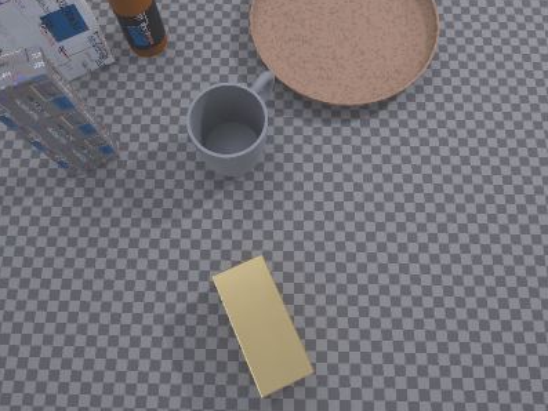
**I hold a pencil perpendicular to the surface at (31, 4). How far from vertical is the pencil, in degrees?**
90°

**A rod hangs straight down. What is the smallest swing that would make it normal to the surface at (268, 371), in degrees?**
0°

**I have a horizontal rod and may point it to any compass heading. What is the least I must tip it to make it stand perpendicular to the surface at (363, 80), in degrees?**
89°

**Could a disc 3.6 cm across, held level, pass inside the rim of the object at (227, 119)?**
Yes

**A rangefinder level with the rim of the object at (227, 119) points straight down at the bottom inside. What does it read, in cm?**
7.5 cm

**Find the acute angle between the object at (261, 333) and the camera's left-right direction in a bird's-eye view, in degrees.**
65°

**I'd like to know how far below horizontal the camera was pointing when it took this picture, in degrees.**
77°

